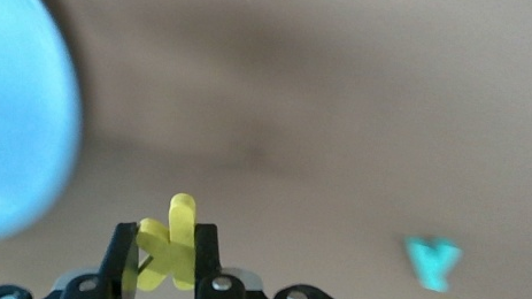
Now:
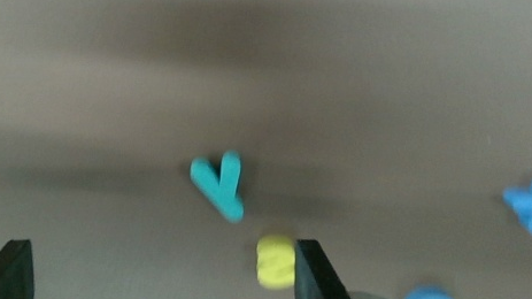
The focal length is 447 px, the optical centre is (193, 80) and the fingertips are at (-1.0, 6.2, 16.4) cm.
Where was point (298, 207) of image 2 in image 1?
[483, 292]
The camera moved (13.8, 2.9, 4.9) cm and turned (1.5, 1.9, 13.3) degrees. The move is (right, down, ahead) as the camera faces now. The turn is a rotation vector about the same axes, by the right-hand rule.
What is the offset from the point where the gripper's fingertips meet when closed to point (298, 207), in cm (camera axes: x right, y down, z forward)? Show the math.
In image 1: (483, 292)
Lens distortion: small
With the camera's turn undone = (483, 292) rotated by (-1.5, -1.9, -13.3) degrees = (507, 231)
Disparity in x = 507 - 298 = 209 px
Pixels from centre = 507 - 193 = 314 px
Depth = (focal length · move right - pixels from centre · move ahead) / disparity = (447 · 13.8 - 314 · 4.9) / 209 = (6168.6 - 1538.6) / 209 = 4630 / 209 = 22.2 cm
Right of the camera = (x - centre x) · depth / focal length = (298 - 193) · 22.2 / 447 = 5.2 cm
Down from the camera = (y - centre y) · depth / focal length = (207 - 80) · 22.2 / 447 = 6.3 cm
From the fingertips = (right, down, depth) - fingertips = (5.2, 6.3, 22.2) - (-1.0, 6.2, 16.4) = (6.2, 0.1, 5.8) cm
Would closing now pinch that exact spot? no
